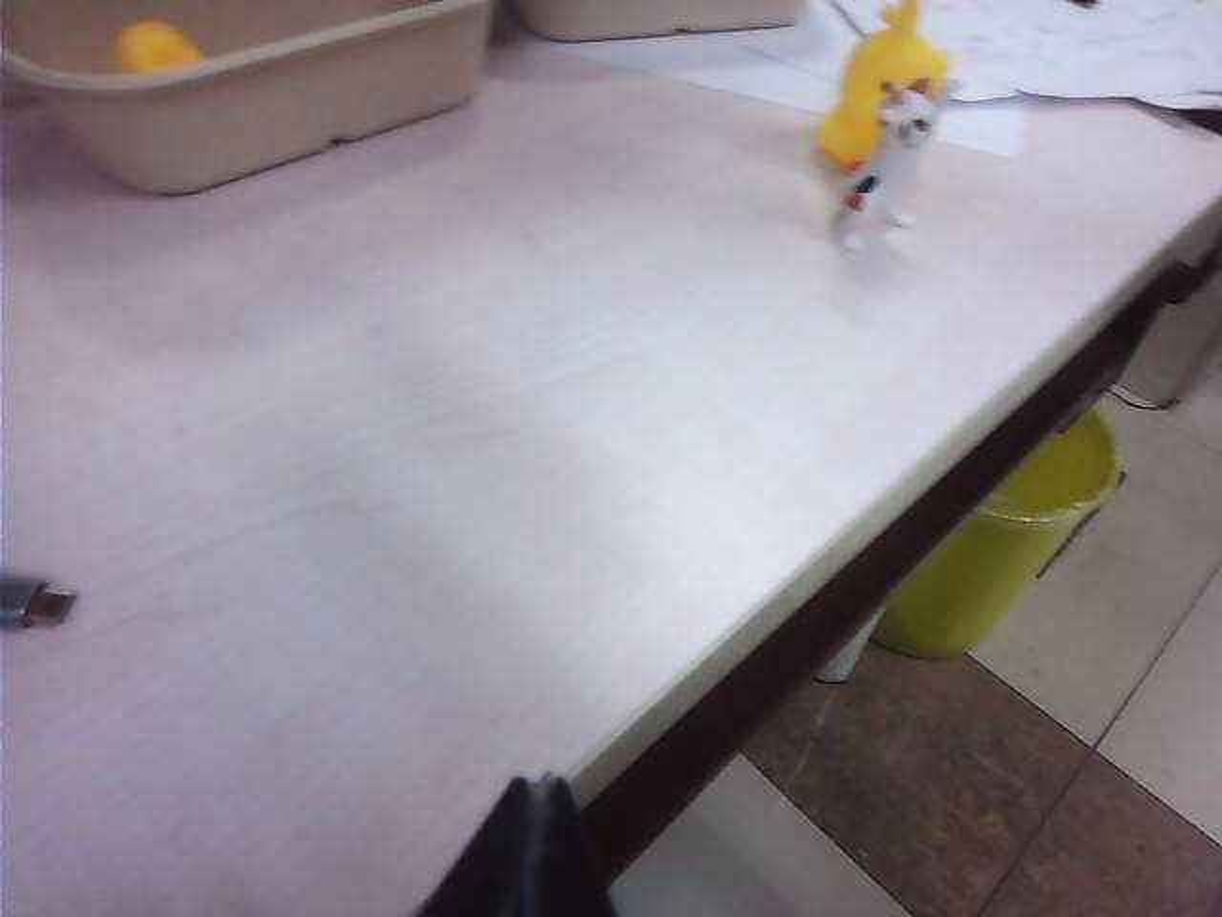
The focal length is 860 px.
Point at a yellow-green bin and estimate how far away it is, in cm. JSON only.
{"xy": [961, 591], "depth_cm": 92.9}
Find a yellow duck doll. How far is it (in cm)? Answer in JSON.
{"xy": [892, 56], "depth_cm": 31.6}
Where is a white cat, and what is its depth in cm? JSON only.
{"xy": [909, 115], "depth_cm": 28.2}
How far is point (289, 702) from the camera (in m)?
0.185
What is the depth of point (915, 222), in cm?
32.4
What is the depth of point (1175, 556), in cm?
116.3
